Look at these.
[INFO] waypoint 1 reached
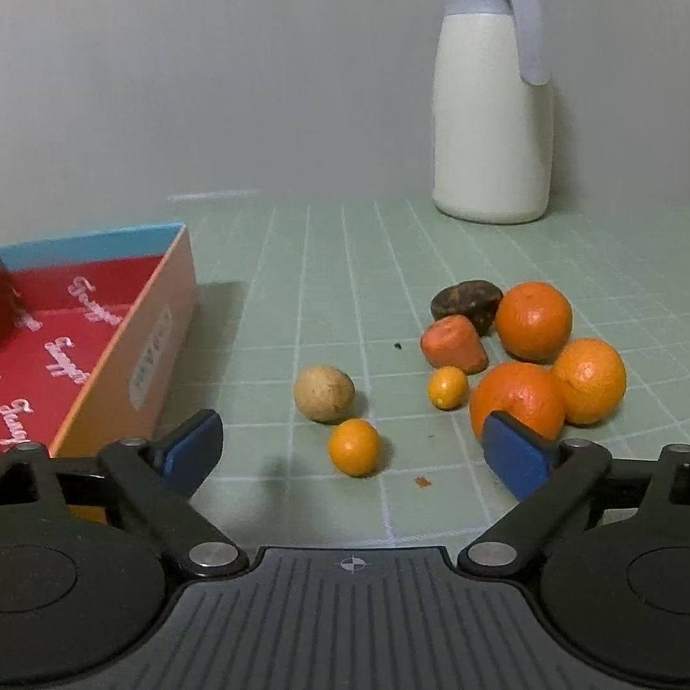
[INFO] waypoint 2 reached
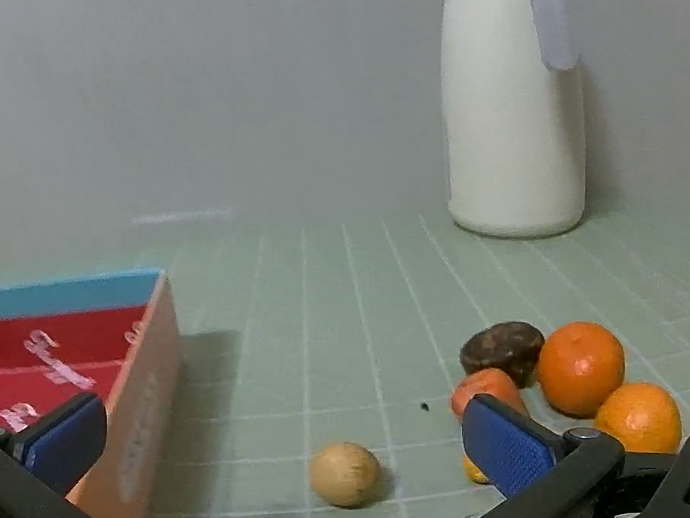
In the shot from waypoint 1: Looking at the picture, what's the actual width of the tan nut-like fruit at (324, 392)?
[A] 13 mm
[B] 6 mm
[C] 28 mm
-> [C] 28 mm
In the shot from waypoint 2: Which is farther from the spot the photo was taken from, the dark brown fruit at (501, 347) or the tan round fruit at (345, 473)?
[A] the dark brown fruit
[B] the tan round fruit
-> [A] the dark brown fruit
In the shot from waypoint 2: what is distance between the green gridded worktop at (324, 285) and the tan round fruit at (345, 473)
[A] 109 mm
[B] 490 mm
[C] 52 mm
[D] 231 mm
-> [D] 231 mm
